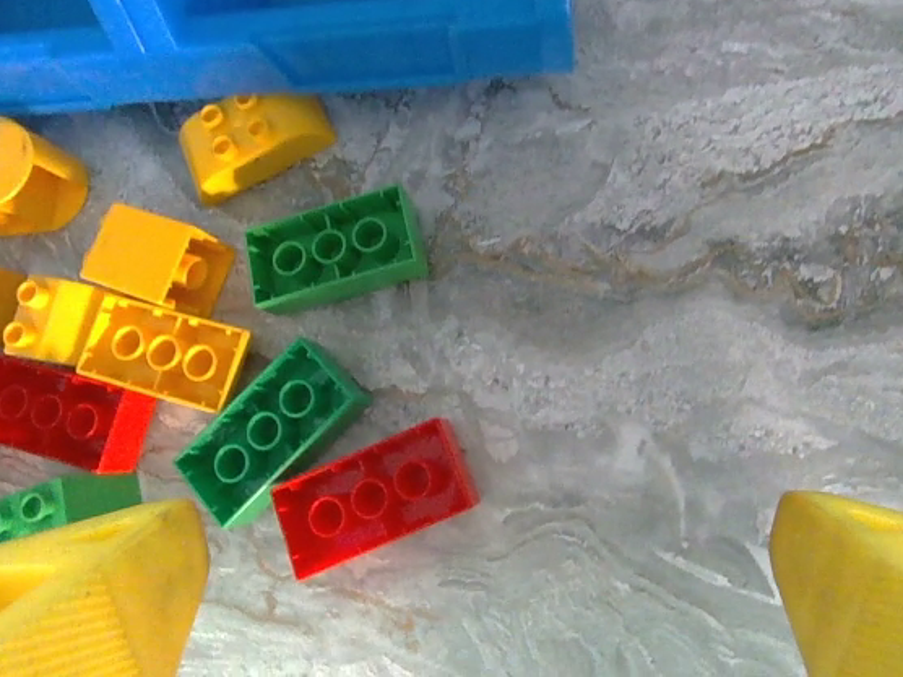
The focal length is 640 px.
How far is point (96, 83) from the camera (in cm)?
24.8
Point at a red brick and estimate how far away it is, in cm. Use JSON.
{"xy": [375, 495], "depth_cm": 21.5}
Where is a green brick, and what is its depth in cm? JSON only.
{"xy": [268, 431], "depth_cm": 22.9}
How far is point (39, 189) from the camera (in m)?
0.26
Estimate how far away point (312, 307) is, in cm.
25.2
